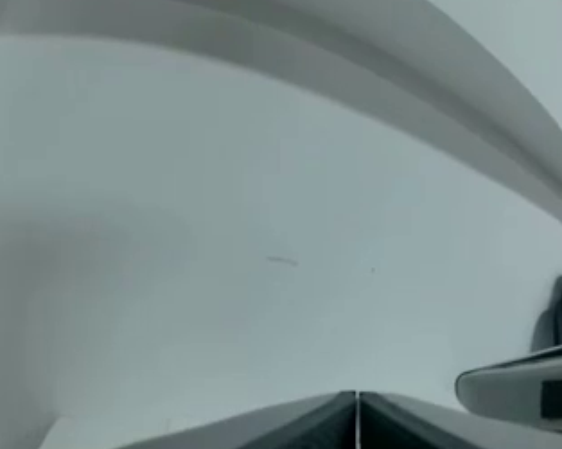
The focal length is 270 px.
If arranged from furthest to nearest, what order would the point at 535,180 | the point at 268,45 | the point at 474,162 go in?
the point at 535,180 > the point at 474,162 > the point at 268,45

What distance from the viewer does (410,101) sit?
0.500 meters

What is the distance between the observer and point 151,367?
37.2 cm

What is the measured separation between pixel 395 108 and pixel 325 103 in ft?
0.502

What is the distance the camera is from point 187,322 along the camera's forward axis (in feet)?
1.278

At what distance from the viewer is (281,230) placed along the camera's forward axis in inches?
16.87

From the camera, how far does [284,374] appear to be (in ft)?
1.371

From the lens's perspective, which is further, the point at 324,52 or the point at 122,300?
the point at 324,52

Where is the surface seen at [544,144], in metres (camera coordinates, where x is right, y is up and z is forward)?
(0.726, 0.266, 0.533)

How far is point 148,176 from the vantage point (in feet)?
1.266

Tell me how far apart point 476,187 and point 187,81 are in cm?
63.7

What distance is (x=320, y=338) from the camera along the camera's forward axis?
17.18 inches

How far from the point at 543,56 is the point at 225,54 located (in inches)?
29.50

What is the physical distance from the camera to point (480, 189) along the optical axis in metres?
0.551

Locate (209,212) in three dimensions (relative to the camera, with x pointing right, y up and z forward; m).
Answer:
(-0.103, 0.017, 0.405)

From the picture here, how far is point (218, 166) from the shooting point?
410mm

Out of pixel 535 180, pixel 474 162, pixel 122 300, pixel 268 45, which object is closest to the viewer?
pixel 122 300

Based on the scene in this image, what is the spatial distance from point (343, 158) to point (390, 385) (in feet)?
1.518

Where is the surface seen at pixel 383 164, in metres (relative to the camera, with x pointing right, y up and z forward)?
(0.185, 0.117, 0.479)

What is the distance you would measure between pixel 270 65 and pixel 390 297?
46.4 cm

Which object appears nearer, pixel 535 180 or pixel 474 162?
pixel 474 162

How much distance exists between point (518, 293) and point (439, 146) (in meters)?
0.539

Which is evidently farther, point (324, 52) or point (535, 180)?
point (535, 180)
